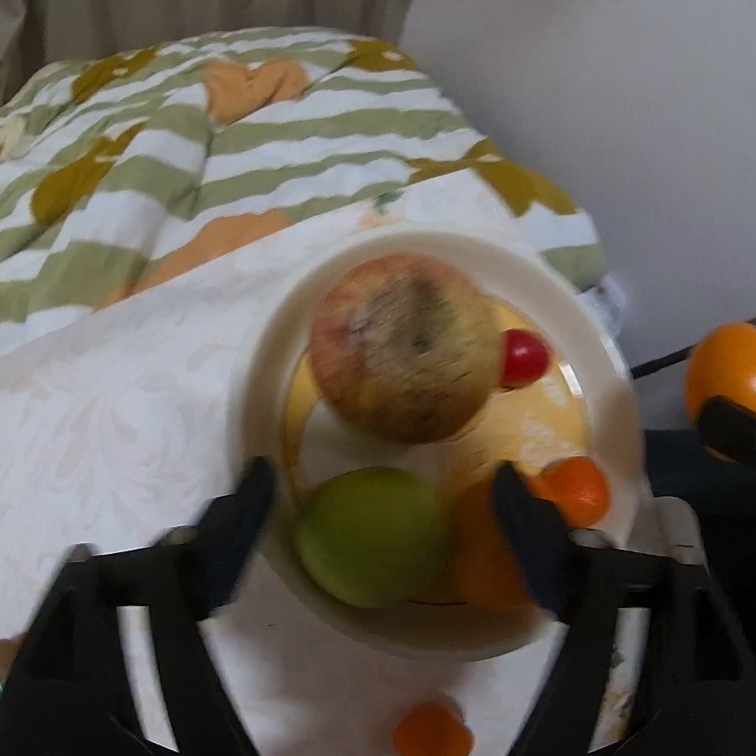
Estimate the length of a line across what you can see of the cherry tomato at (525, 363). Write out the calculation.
Physical size ≈ 2.8 cm
Opposite edges: (523, 386), (528, 329)
Size in pixels = √((528 - 523)² + (386 - 329)²) = 57 px
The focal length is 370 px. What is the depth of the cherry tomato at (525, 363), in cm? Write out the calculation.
Depth = focal length · physical size / size in pixels = 370 · 2.8 / 57 = 18.2 cm
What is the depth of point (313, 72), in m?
0.541
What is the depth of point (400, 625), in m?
0.117
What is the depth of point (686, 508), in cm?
15.4
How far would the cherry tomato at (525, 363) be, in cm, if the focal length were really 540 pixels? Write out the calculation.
Depth = focal length · physical size / size in pixels = 540 · 2.8 / 57 = 26.5 cm
